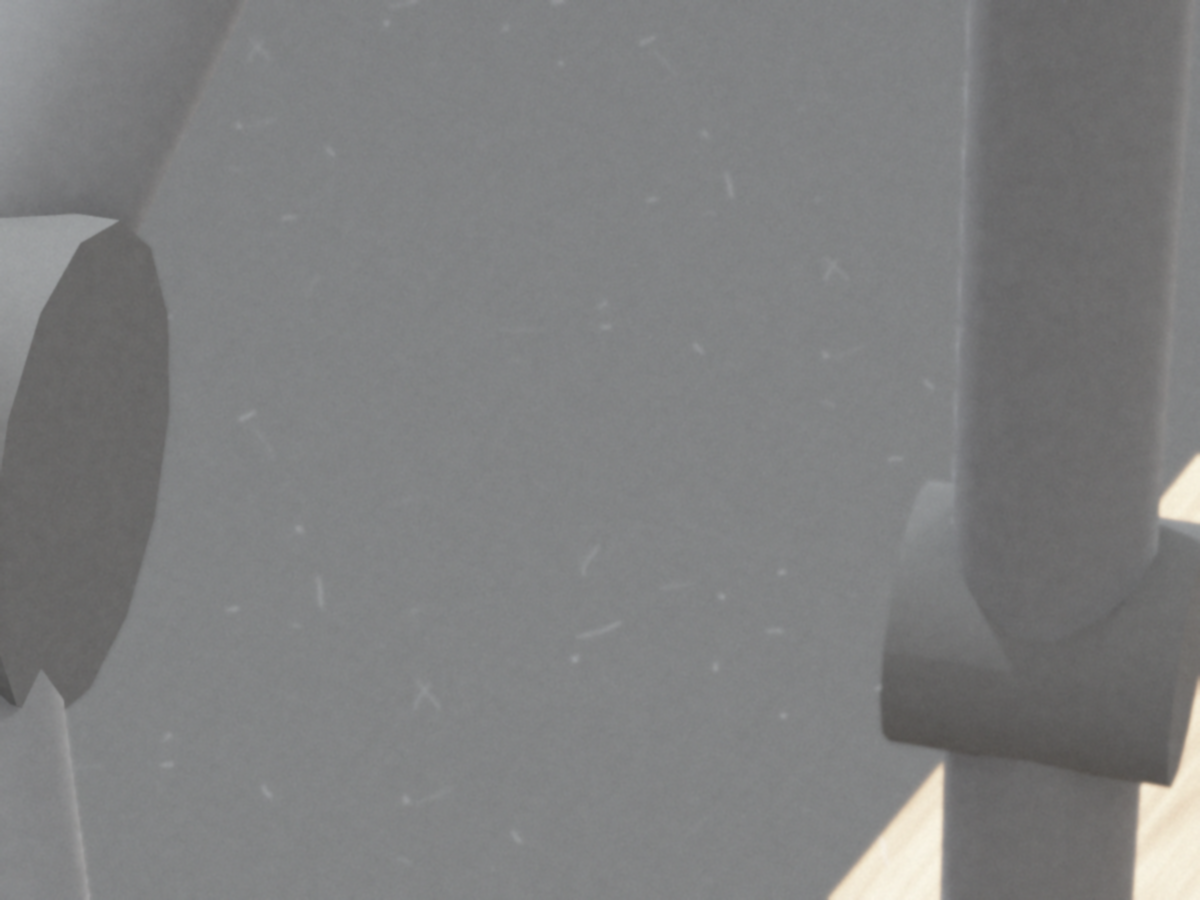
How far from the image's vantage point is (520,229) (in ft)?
8.567

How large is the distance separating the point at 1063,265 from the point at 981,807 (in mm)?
141

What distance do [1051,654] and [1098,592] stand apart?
0.052 ft

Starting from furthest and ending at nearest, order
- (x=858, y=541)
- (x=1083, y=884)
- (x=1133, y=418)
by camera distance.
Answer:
(x=858, y=541) > (x=1083, y=884) > (x=1133, y=418)

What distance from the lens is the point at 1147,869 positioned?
1.071 m

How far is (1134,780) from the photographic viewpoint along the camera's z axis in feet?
2.984

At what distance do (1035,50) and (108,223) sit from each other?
1.154 ft

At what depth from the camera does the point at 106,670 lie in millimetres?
2353

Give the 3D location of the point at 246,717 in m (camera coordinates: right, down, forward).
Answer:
(-0.176, 0.133, 2.325)

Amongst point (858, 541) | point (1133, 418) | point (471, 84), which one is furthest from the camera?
point (471, 84)

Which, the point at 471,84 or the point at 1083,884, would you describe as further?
the point at 471,84

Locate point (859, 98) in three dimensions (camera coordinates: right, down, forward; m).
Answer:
(0.149, -0.202, 2.693)

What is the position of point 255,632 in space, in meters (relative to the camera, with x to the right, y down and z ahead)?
(-0.174, 0.092, 2.371)

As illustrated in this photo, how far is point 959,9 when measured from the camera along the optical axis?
2756 mm

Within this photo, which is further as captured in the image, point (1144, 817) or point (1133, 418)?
point (1144, 817)

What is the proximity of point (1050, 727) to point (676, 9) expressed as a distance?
6.217ft

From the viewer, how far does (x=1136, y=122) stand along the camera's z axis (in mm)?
814

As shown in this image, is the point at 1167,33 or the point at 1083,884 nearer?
the point at 1167,33

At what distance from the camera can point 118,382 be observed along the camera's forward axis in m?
0.487

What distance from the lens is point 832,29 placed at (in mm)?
2745

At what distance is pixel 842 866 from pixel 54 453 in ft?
5.855

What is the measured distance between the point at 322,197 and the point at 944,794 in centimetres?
172.3

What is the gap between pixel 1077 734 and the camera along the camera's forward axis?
0.895m
